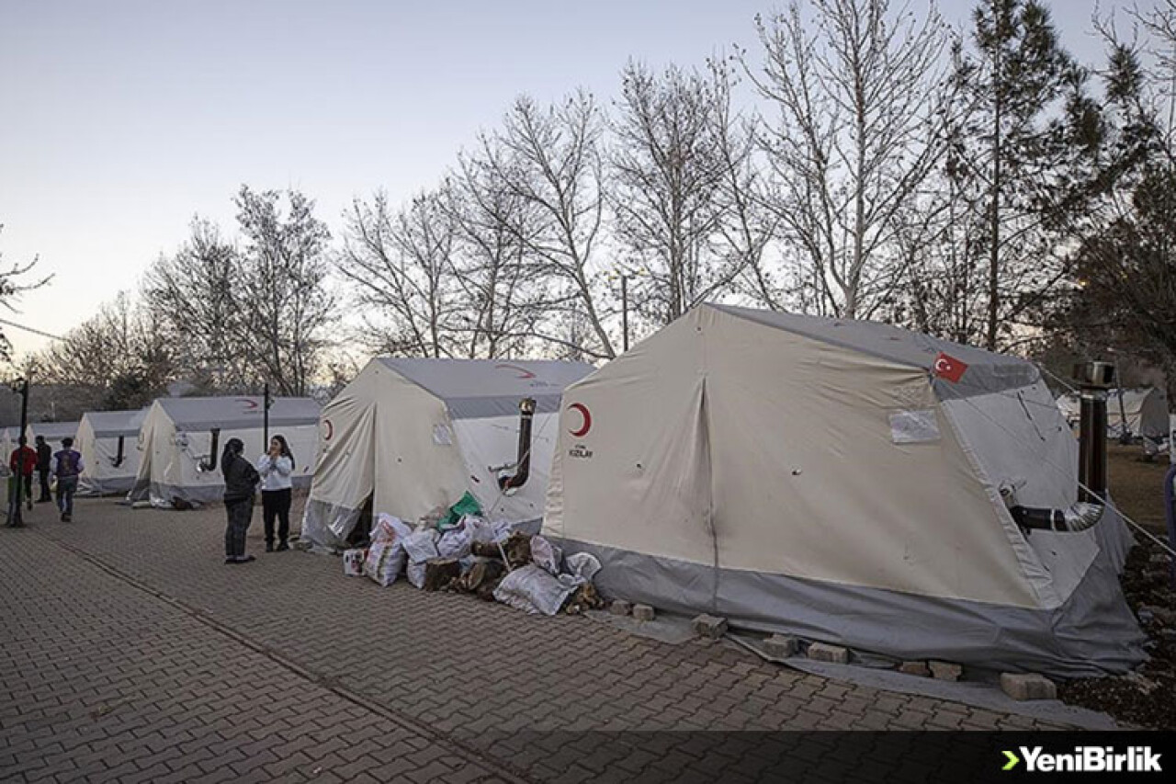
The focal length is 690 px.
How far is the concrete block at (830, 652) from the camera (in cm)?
505.1
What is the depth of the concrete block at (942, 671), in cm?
463.7
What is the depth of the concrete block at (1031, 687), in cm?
425.4
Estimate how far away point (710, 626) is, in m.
5.723
